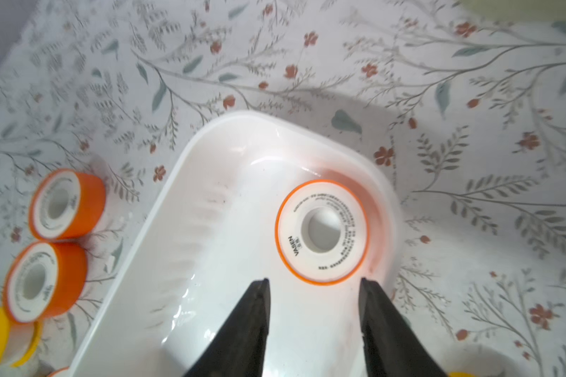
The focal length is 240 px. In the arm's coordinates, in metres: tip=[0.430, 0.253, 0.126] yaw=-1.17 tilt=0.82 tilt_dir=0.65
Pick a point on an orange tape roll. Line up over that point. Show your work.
Orange tape roll: pixel (69, 198)
Where the gripper would land: (342, 274)
Offset right in the picture ≈ -0.296 m
Offset up in the picture ≈ 0.062 m
Picture right, in the arm's axes = (cos(yaw), sin(yaw)) = (cos(-1.17), sin(-1.17)) = (0.390, -0.921)
Picture up, in the arm's axes = (-sin(yaw), cos(yaw)) = (0.921, 0.390)
Move = offset right × picture right + offset up × picture up = -0.296 × (0.390, -0.921) + 0.062 × (0.921, 0.390) = (-0.058, 0.297) m
New position = tip + move = (0.430, 0.253) + (-0.058, 0.297) = (0.372, 0.550) m
Distance to move = √((-0.058)² + 0.297²) = 0.303 m
Lined up before moving (within 0.02 m)? 0.303 ≥ 0.02, so no
